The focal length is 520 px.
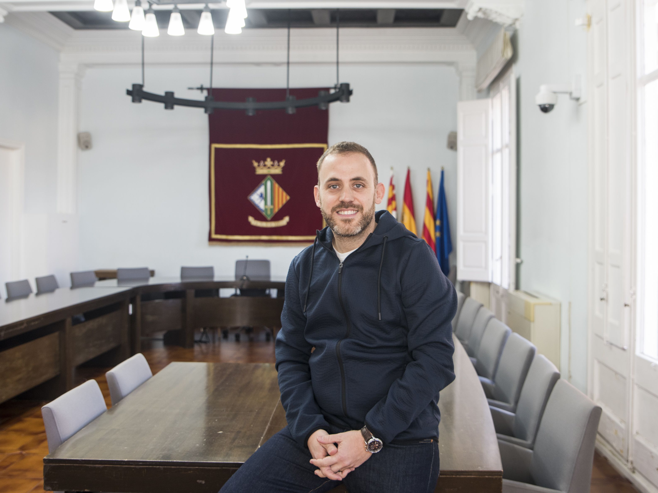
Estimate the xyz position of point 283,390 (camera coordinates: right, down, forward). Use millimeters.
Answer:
(-134, 427, 1549)

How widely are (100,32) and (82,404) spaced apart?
757 cm

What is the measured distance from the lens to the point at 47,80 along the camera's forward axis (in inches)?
311

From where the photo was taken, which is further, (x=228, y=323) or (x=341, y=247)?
(x=228, y=323)

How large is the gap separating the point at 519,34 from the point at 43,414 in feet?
17.5

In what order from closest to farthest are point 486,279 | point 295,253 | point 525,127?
point 525,127 < point 486,279 < point 295,253

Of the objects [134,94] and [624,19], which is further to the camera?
[134,94]

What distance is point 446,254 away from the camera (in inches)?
294

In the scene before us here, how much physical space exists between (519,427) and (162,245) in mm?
7054

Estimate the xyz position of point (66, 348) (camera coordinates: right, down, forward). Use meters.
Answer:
(-2.10, 0.82, 4.26)

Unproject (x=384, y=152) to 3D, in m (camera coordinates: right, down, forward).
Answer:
(0.86, -1.45, 8.00)

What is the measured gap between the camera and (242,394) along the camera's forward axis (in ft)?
7.23

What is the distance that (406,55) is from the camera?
7.69 metres

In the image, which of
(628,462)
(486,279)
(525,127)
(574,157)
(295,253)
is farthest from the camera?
(295,253)

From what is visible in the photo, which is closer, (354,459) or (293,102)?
(354,459)

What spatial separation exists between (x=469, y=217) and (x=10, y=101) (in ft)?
20.3

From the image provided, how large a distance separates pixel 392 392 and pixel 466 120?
5.42 meters

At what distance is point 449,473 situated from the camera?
56.9 inches

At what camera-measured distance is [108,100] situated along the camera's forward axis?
27.5 feet

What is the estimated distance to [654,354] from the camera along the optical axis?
277cm

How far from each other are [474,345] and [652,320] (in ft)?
3.86

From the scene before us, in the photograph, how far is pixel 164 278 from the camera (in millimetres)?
6701

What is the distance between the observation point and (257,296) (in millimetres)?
6370
